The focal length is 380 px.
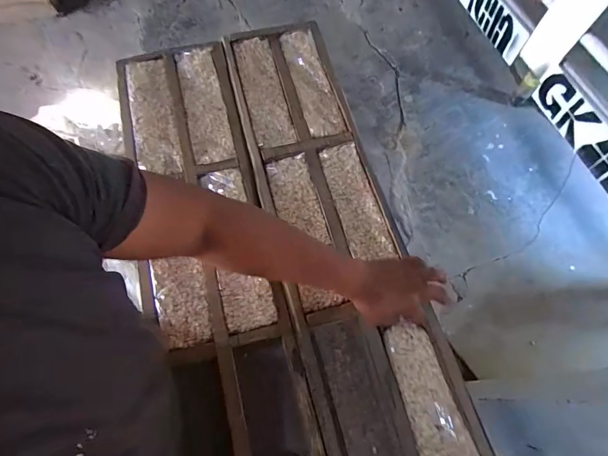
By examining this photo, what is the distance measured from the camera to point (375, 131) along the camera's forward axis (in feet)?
6.462

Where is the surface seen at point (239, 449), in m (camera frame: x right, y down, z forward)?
(-0.092, 0.318, 0.540)

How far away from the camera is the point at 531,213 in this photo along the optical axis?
5.582 ft

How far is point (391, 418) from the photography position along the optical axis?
56.9 cm

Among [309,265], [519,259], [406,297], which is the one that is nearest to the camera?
[309,265]

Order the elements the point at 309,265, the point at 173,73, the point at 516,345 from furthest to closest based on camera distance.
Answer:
the point at 516,345, the point at 173,73, the point at 309,265

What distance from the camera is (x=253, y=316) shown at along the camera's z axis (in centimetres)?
60.4

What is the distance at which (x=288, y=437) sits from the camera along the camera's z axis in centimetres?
55.8

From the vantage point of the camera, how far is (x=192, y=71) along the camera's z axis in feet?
2.709

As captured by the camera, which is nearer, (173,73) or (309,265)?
(309,265)

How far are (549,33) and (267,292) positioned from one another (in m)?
1.700

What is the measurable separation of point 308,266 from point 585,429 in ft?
1.450

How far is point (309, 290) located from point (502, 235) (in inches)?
52.65

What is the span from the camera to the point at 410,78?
6.729ft

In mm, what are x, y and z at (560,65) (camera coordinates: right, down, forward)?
(1052, -667, 1545)

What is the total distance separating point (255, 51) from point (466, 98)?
1.506m

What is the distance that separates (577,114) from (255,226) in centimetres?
164.3

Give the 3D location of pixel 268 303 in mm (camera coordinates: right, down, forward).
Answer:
(-57, 123, 612)

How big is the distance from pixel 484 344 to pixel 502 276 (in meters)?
0.314

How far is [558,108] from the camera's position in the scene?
161.2 centimetres

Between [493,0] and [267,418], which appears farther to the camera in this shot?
[493,0]

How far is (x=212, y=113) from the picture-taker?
77.3 cm

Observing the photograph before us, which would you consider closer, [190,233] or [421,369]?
[190,233]
